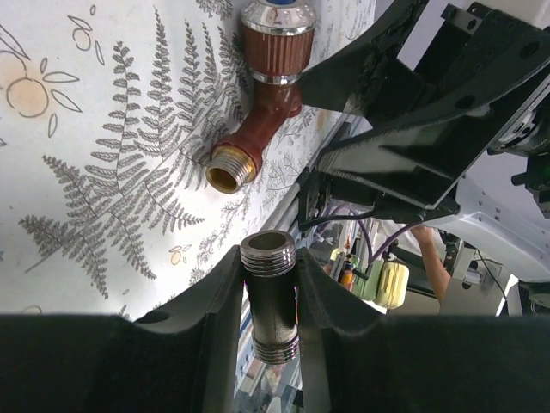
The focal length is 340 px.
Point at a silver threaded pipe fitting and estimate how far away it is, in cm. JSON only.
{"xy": [268, 251], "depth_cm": 11.5}
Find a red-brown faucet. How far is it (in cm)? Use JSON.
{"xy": [279, 26], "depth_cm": 15.5}
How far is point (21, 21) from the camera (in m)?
0.083
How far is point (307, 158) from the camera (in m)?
0.352
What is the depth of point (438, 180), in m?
0.198
